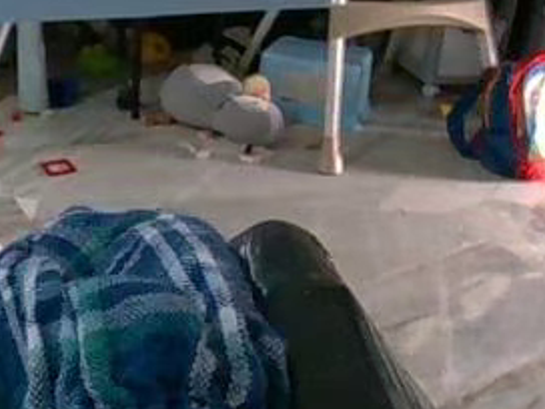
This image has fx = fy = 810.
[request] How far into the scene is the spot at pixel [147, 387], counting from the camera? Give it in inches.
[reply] 2.6 in.
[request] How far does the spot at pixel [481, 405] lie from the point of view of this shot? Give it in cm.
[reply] 132.6 cm.
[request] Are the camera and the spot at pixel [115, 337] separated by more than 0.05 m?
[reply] Yes.
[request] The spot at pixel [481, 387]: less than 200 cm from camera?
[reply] Yes.
